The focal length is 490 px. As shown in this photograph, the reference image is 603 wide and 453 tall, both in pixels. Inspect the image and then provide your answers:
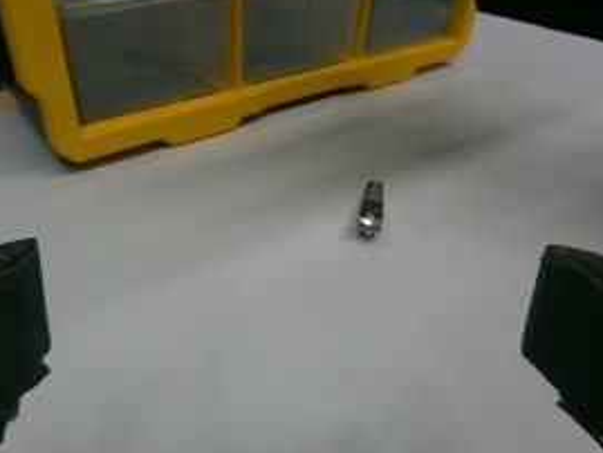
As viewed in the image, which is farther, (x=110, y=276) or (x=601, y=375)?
(x=110, y=276)

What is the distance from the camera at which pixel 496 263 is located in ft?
0.85

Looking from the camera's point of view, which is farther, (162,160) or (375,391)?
(162,160)

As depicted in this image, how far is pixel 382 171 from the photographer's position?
32.4 cm

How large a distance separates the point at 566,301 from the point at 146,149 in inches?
11.45

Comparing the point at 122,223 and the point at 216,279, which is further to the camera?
the point at 122,223

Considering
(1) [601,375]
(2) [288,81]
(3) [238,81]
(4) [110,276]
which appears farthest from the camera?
(2) [288,81]

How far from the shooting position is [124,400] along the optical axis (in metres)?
0.17

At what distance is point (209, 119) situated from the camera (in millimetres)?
339

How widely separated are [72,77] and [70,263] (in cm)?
11.7

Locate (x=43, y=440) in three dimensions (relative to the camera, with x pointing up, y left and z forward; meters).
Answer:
(-0.075, 0.089, 0.156)

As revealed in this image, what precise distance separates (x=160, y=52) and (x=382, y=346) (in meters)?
0.22

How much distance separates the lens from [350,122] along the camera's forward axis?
38.0 centimetres

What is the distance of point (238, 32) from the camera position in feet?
1.08

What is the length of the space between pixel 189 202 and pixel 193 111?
8.0 centimetres

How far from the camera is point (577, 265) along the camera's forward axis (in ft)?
0.27

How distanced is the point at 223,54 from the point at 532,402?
272 mm

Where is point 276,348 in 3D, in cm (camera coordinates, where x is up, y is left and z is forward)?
(-5.1, 1.1, 20.1)

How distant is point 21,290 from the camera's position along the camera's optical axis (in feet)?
0.25

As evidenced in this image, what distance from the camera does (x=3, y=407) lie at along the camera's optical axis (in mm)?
71

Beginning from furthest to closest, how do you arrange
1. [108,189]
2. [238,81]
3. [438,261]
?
[238,81] → [108,189] → [438,261]

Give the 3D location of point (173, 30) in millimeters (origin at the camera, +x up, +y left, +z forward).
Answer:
(124, 81, 302)

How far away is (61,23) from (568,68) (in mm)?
464
